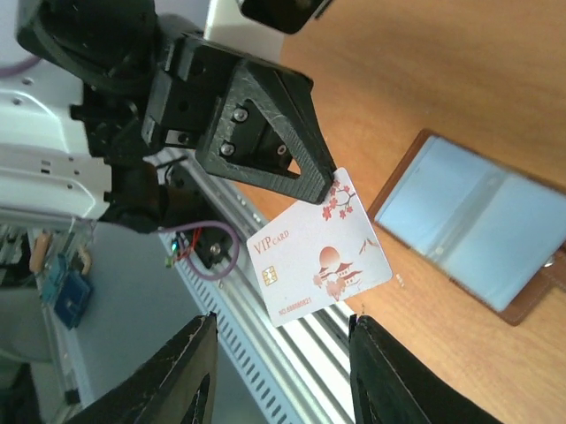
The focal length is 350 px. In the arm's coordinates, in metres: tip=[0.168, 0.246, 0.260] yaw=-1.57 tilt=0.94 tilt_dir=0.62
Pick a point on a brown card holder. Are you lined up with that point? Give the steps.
Brown card holder: pixel (551, 276)
Going straight down, the gripper lands at: (471, 313)
Gap right in the image ≈ 0.057 m
Gap up in the image ≈ 0.028 m
Image right, in the arm's axes = (cos(yaw), sin(yaw)) = (cos(-1.57), sin(-1.57)) = (0.001, -1.000)
Image up, in the arm's axes = (-sin(yaw), cos(yaw)) = (1.000, 0.001)
Move = gap right * image right + gap up * image up = 0.057 * (0.001, -1.000) + 0.028 * (1.000, 0.001) = (0.028, -0.057) m
New position = tip + move = (0.168, 0.246) + (0.028, -0.057) = (0.196, 0.189) m
Distance to move = sqrt(0.028^2 + (-0.057)^2) = 0.064 m
Lined up (within 0.02 m)? 0.064 >= 0.02, so no
